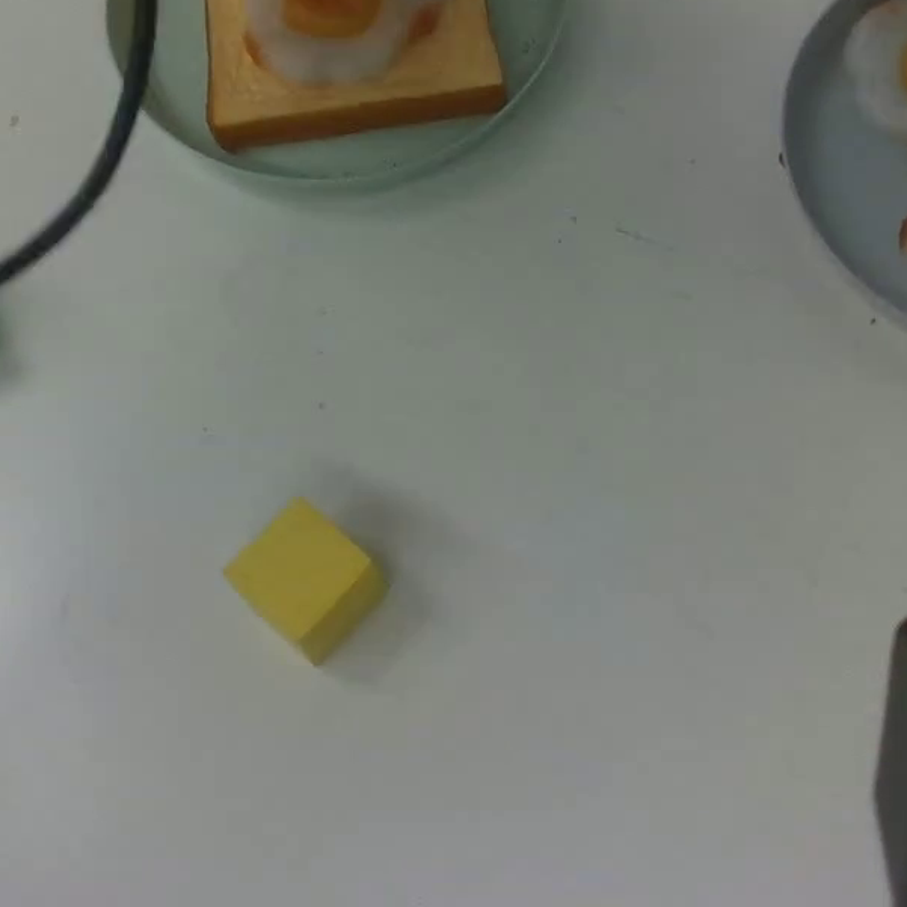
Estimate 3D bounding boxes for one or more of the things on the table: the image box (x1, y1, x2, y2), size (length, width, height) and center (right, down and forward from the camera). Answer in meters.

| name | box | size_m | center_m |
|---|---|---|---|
| yellow cube | [225, 498, 386, 664] | [0.038, 0.036, 0.036] | [-0.047, 0.044, 0.449] |

